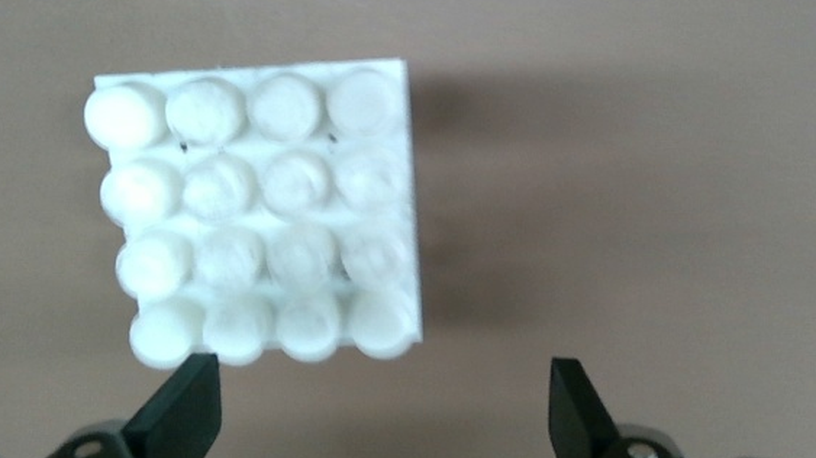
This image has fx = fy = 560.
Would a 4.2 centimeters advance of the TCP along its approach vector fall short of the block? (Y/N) Y.
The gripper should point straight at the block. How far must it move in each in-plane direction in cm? Left: 6.0 centimeters, up: 4.2 centimeters.
